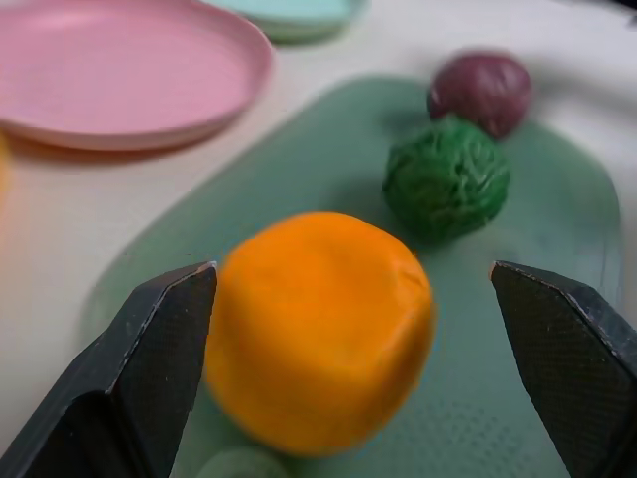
Question: Measure the straight-line distance from pixel (620,195) to the orange ball near (318,330). I need it in inches. No need to be exact.
Answer: 10

Question: Is pixel (458,192) less than 4 inches out from the lens? Return a boolean.
Answer: False

Question: Depth reading at the orange ball near (318,330) in inches? No need to be exact.
Answer: 4

Question: Guess how far pixel (298,129) is from the lens. I need it in inches. No need to be exact.
Answer: 10

Question: Camera distance of pixel (360,435) in inches? No need to be exact.
Answer: 4

